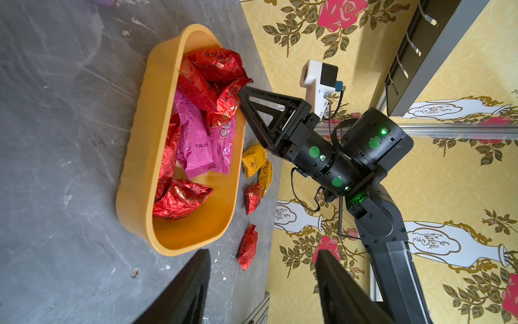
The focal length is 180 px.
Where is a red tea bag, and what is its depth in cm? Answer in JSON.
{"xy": [252, 193], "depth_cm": 48.1}
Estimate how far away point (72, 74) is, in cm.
15.4
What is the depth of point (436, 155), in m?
0.76
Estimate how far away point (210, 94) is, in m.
0.22
